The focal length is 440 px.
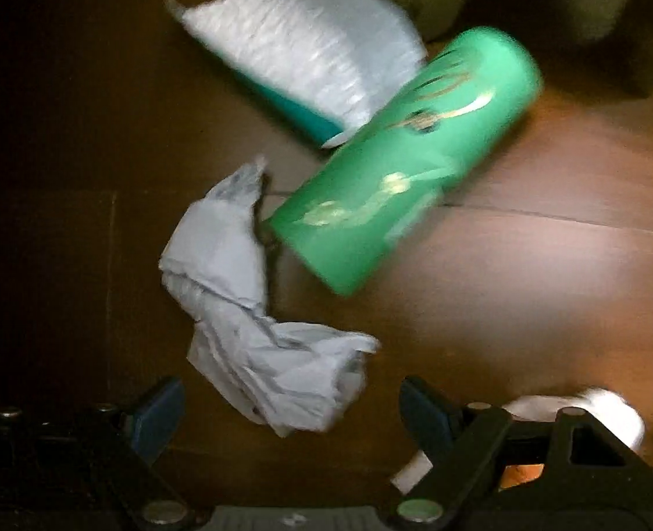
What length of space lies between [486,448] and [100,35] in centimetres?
27.8

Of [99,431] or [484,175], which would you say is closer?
[99,431]

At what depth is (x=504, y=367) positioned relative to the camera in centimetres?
21.5

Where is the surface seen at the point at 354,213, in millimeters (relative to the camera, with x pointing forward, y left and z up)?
(177, -11, 21)

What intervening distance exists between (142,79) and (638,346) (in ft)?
1.08

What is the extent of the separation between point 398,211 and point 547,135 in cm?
10.7

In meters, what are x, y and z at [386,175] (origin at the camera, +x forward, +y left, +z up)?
(0.177, -0.025, 0.037)

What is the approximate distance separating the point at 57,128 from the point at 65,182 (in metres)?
0.04

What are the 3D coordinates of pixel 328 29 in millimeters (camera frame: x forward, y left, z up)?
(201, -3, 120)

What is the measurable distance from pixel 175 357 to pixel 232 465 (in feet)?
0.22

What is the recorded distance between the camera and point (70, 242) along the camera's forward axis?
0.716ft

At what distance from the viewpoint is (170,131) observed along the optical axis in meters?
0.22

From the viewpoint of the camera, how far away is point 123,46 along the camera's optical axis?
21.4 centimetres

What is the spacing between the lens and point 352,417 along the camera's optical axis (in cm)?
21.7

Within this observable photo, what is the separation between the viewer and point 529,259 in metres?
0.21

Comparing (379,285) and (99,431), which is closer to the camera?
(99,431)

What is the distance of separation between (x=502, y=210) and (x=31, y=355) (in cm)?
27.9

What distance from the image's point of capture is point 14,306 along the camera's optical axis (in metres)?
0.22

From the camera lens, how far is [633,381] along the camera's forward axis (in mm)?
215

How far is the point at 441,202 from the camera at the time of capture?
21.0cm
